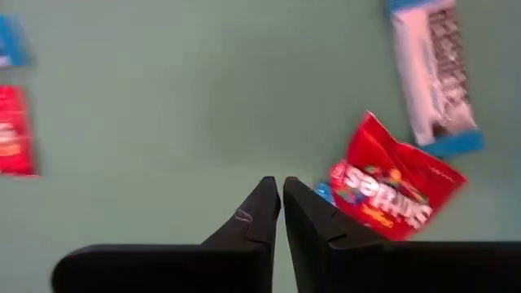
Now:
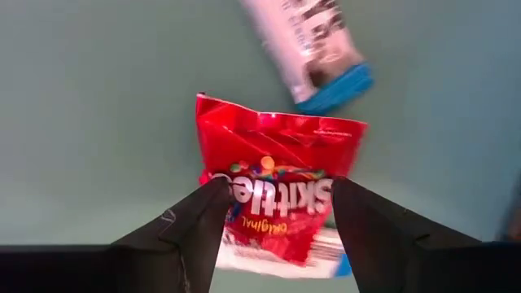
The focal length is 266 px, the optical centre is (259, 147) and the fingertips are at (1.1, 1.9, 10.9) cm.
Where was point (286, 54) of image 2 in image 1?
[420, 109]
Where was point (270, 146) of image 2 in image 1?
[398, 165]
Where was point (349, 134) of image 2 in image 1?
[453, 181]
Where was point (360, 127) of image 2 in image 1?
[461, 179]
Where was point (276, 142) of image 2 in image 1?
[402, 164]
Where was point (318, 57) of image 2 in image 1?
[443, 119]
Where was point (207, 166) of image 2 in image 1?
[347, 159]
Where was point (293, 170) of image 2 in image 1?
[409, 188]
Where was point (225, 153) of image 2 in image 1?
[367, 155]
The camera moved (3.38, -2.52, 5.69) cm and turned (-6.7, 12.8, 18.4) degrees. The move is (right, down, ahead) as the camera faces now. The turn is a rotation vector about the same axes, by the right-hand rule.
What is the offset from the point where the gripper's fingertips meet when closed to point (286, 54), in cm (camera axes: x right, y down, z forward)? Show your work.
Match in image 1: (420, 109)
Lens distortion: small
Without the rotation = (420, 109) rotated by (6.7, -12.8, -18.4) degrees = (329, 45)
Parallax in x = 329 - 286 = 43 px
Pixels from centre = 329 - 259 = 70 px
Depth = (focal length * move right - pixels from centre * move ahead) / parallax = (266 * 3.38 - 70 * 5.69) / 43 = (899.08 - 398.3) / 43 = 500.78 / 43 = 11.6 cm
Right of the camera = (x - centre x) * depth / focal length = (286 - 259) * 11.6 / 266 = 1.2 cm
Down from the camera = (y - centre y) * depth / focal length = (54 - 147) * 11.6 / 266 = -4.1 cm
Offset = (right, down, depth) - fingertips = (1.2, -4.1, 11.6) - (1.1, 1.9, 10.9) = (0.1, -6.0, 0.7) cm
Is that point where the fingertips would close? no
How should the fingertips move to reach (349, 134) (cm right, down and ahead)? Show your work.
Match in image 1: (453, 181)
Lens distortion: small
Without the rotation = (453, 181) rotated by (6.7, -12.8, -18.4) degrees = (371, 101)
Parallax in y = 101 - 134 = -33 px
Pixels from centre = 101 - 147 = -46 px
Depth = (focal length * move down - pixels from centre * move ahead) / parallax = (266 * (-2.52) - (-46) * 5.69) / (-33) = (-670.32 - (-261.74)) / (-33) = -408.58 / (-33) = 12.4 cm
Right of the camera = (x - centre x) * depth / focal length = (349 - 259) * 12.4 / 266 = 4.2 cm
Down from the camera = (y - centre y) * depth / focal length = (134 - 147) * 12.4 / 266 = -0.6 cm
Offset = (right, down, depth) - fingertips = (4.2, -0.6, 12.4) - (1.1, 1.9, 10.9) = (3.1, -2.5, 1.5) cm
Is that point where the fingertips would close? no
